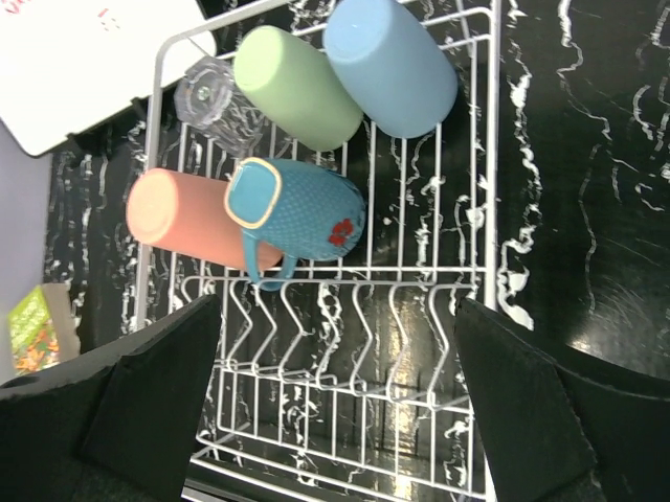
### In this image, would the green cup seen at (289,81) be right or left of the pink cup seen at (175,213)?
right

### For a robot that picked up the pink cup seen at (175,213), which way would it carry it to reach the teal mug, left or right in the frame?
right

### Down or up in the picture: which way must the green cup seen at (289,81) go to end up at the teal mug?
down

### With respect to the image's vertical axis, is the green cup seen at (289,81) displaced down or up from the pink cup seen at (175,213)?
up

